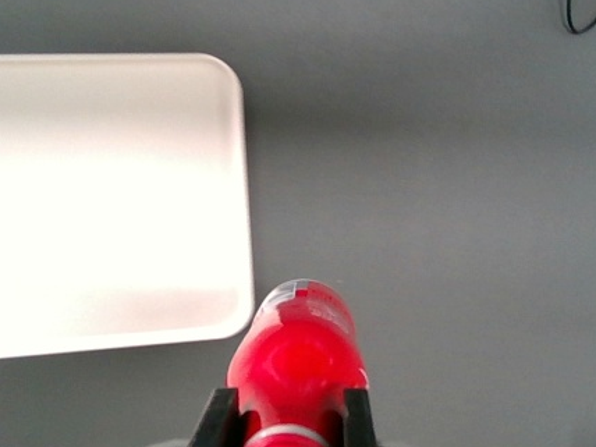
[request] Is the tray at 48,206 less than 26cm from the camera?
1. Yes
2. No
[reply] 2
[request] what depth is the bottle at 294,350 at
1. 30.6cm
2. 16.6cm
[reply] 2
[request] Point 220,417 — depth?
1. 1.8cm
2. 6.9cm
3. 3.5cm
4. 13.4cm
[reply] 4
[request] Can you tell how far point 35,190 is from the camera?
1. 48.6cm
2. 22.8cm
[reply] 1
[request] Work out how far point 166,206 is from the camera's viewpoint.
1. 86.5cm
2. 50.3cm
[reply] 2
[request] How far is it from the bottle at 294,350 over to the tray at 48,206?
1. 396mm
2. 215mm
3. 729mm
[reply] 1
